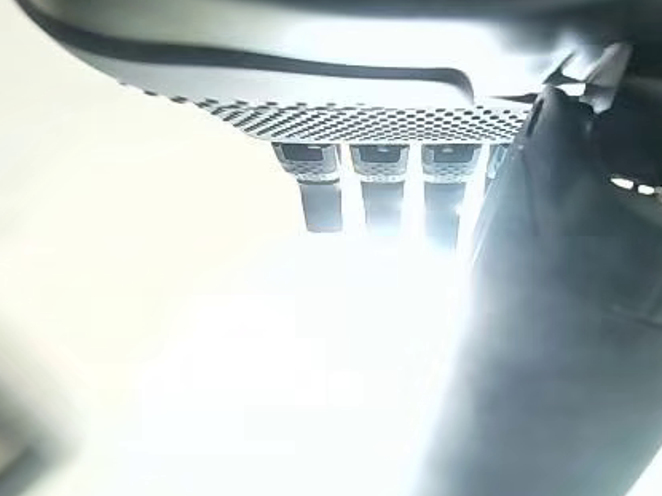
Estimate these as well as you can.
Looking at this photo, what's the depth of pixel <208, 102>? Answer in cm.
7.9
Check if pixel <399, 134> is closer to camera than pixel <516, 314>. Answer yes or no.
No.
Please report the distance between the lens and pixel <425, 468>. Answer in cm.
8.6
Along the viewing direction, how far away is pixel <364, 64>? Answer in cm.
6.5
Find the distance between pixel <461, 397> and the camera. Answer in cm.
7.3
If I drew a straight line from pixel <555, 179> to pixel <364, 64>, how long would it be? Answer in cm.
3.0
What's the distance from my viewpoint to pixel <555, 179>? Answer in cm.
5.6
